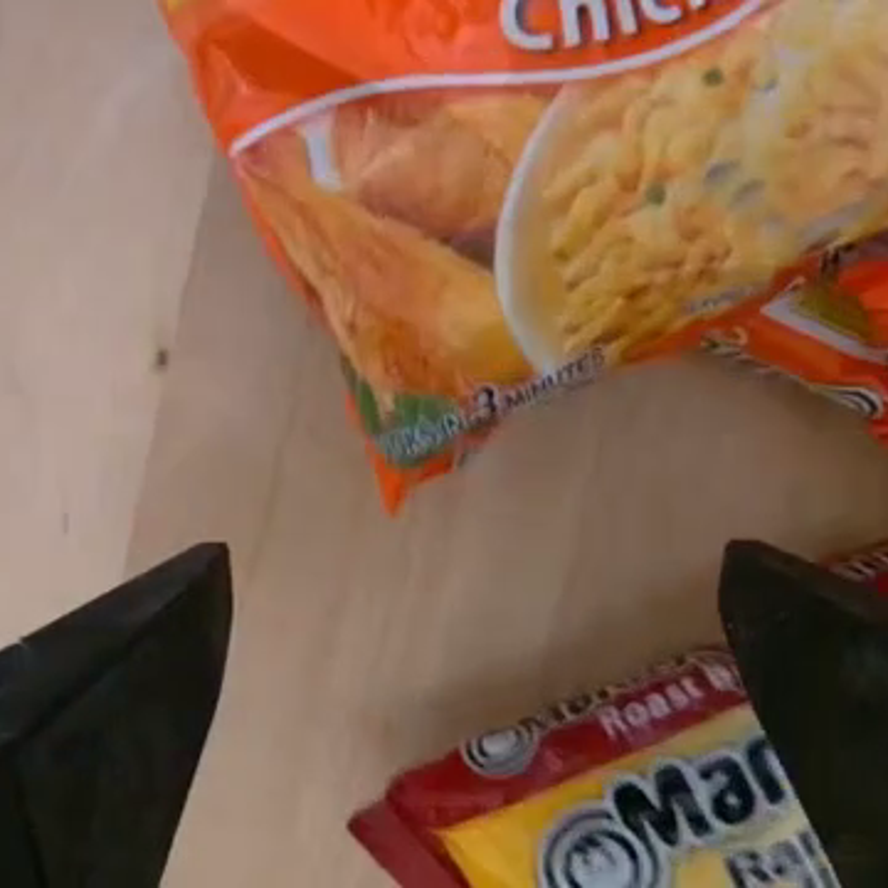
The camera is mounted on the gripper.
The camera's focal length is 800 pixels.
Input: Would a line sliding down from the top of the photo reach the orange packet at (605, 210) before the red-and-yellow packet at (677, 802)?
Output: Yes
Input: Drag the orange packet at (605, 210) horizontally toward the nearest side edge of the frame. Which of its sides is at the back, left or right?
Output: Left
Input: Facing the lens head-on, would the red-and-yellow packet at (677, 802) be off to your right or left?
Output: Left
